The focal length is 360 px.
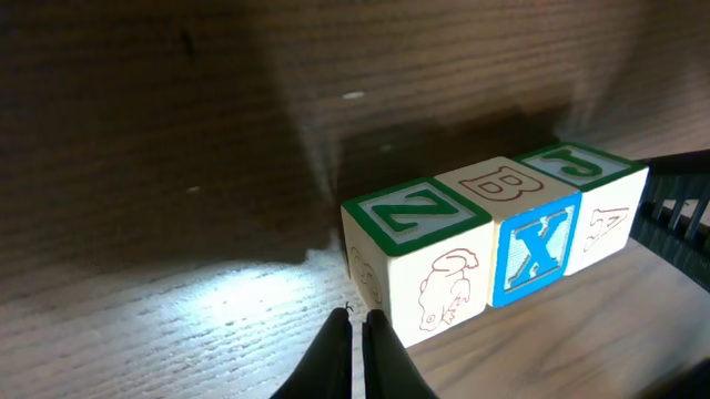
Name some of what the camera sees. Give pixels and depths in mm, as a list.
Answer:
- Z-topped end block (416, 261): 80 mm

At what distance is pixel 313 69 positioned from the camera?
3.31 inches

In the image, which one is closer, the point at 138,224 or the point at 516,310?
the point at 138,224

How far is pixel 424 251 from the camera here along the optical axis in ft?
0.263

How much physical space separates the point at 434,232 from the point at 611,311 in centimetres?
19.4

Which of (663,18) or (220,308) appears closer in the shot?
(220,308)

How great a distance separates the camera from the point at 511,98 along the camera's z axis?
11.3 cm

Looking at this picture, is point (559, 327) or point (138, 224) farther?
point (559, 327)

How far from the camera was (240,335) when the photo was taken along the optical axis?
10.6 cm

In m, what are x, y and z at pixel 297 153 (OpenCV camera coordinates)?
(-0.015, -0.012, 0.091)

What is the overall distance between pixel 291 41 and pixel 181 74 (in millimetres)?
24

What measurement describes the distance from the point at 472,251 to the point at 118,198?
8.1 centimetres

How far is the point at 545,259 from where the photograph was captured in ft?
0.330

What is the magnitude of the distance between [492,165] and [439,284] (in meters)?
0.046

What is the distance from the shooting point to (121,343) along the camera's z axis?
9.2 cm

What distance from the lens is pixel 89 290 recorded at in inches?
3.27

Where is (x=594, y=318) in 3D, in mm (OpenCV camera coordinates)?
(137, 68, 206)

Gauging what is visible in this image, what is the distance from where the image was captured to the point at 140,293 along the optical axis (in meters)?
0.088
